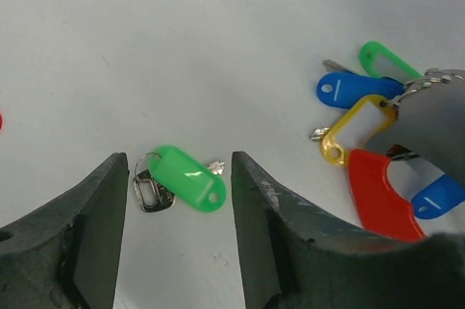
If you slide a card upward over the picture from the bottom, which of the yellow tag at [367, 118] or the blue tag at [444, 194] disappears sooner?
the blue tag
If the green-tagged key at [179, 172] and the yellow tag at [367, 118] swapped places, on which side of the green-tagged key at [179, 172] would the yellow tag at [367, 118] then be in the image, right or left?
left
Does the blue tag at [444, 194] fall inside the left half of the frame?
no
When the blue tag at [444, 194] is spotted after the yellow tag at [367, 118] during a straight side-to-side glance across the photo, toward which side, left or right, is the glance moving?
right
